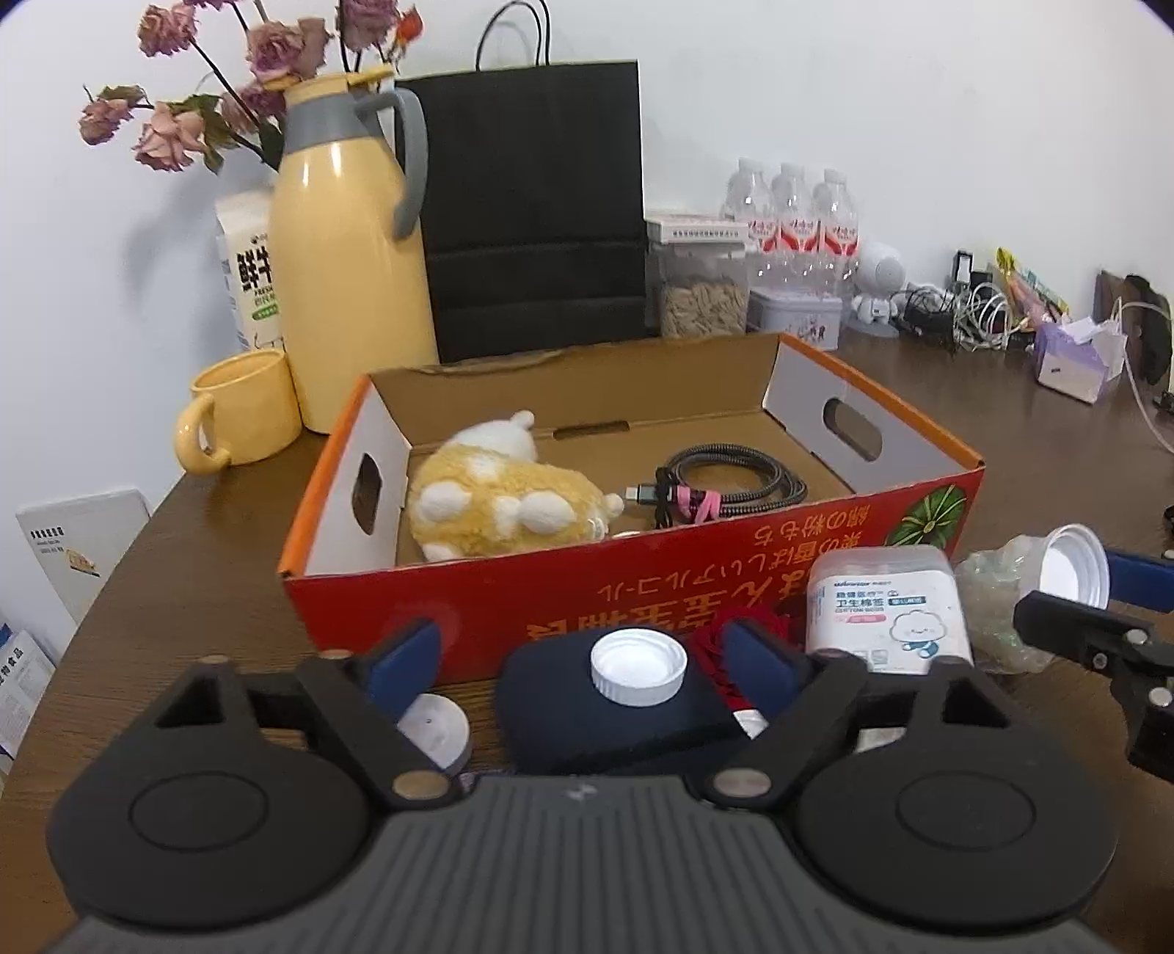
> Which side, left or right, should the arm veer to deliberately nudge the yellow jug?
left
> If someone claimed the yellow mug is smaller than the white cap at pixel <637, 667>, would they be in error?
yes
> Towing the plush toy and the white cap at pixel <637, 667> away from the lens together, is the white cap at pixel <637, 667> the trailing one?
yes
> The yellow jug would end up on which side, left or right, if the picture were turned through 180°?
right
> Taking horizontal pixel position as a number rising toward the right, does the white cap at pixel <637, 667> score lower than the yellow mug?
no
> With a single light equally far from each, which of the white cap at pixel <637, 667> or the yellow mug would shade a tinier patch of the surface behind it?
the white cap
